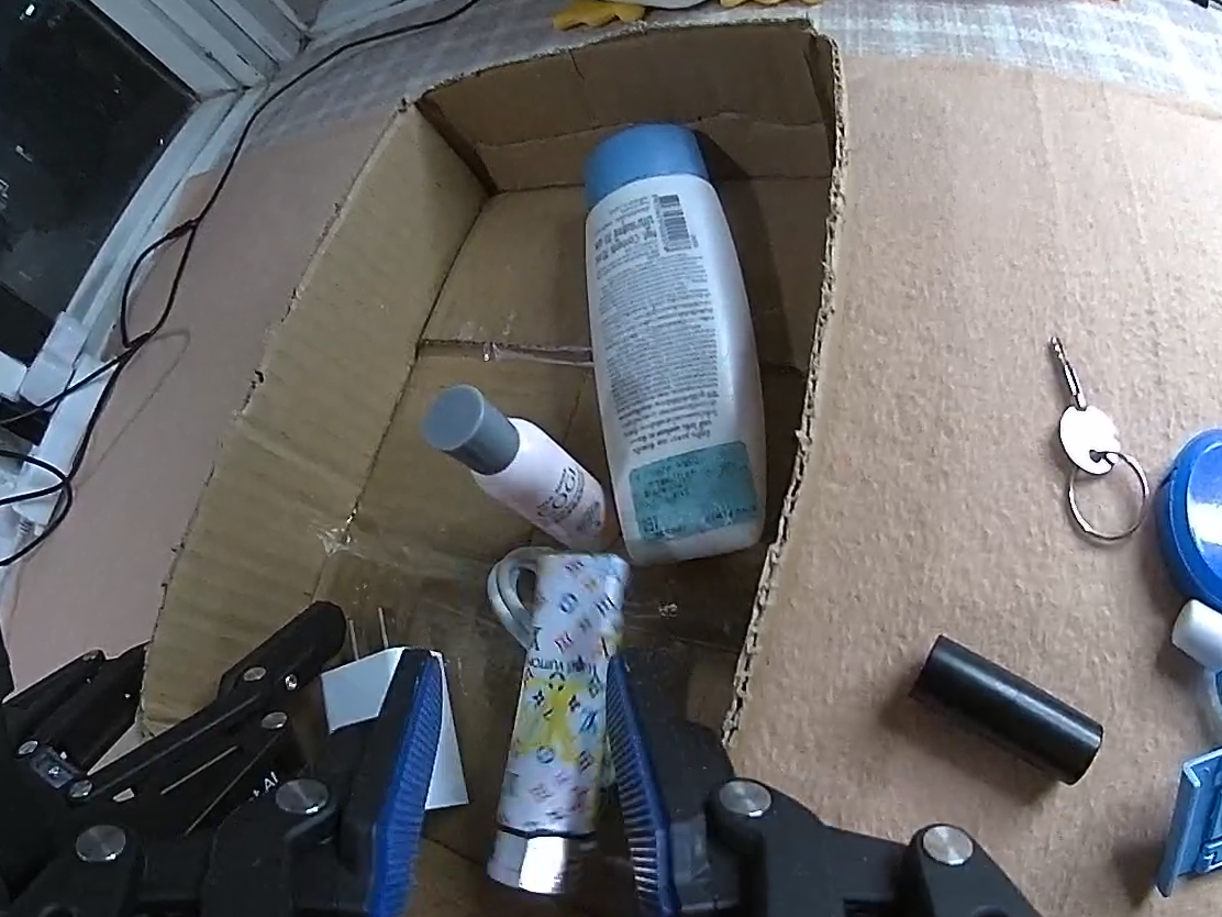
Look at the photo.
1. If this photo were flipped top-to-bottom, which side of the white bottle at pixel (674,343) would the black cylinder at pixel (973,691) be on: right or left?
right
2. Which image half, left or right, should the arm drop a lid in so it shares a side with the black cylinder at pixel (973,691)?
right
